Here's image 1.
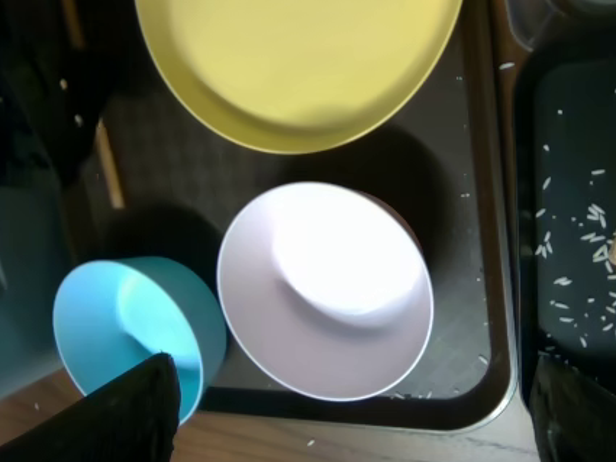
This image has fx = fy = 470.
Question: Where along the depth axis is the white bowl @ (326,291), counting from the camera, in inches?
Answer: 11.5 inches

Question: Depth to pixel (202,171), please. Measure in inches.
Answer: 12.1 inches

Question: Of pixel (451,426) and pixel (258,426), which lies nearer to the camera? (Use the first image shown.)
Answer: Pixel (451,426)

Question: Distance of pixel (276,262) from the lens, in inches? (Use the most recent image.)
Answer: 11.6 inches

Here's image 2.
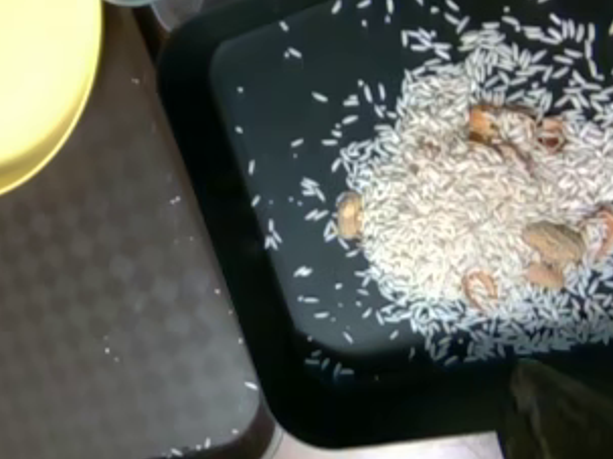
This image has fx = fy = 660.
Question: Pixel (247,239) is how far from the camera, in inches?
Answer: 12.1 inches

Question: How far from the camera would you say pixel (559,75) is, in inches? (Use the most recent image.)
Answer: 10.6 inches

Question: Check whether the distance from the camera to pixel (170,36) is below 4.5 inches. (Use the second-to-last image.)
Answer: No

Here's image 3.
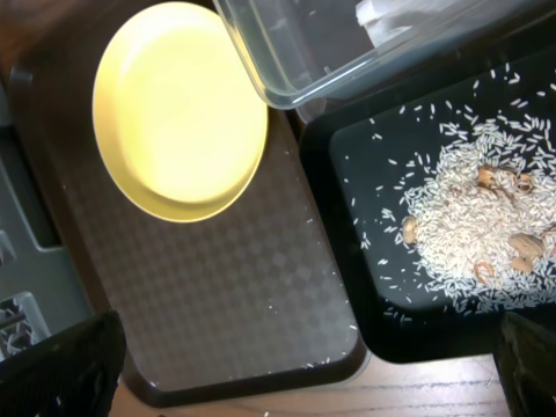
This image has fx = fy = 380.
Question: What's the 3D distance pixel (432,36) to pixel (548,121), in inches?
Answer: 3.7 inches

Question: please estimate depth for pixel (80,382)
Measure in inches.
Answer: 3.3 inches

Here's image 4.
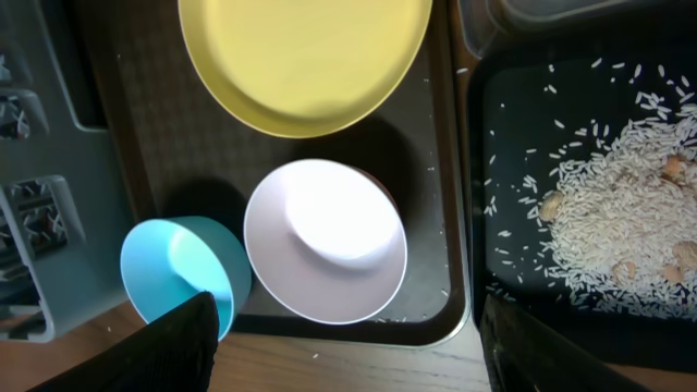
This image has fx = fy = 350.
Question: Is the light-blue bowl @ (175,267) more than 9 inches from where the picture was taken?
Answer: Yes

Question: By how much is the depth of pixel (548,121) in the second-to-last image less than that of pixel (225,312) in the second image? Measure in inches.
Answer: 3.6 inches

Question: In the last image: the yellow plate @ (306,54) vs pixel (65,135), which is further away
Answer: Pixel (65,135)

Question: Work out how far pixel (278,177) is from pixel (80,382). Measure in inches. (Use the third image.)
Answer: 9.7 inches

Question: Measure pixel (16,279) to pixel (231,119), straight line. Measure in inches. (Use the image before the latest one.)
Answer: 10.9 inches

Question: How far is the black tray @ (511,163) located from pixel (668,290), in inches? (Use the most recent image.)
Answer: 4.9 inches

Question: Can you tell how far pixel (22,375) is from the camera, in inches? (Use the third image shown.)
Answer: 2.8 inches

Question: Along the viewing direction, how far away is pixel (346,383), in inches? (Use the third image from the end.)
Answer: 12.6 inches

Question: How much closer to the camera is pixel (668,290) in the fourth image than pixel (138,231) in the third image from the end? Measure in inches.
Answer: 3.8 inches

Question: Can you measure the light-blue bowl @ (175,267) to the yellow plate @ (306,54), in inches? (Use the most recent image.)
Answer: 9.6 inches

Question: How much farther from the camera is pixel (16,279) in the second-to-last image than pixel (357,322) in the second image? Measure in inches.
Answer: 3.4 inches

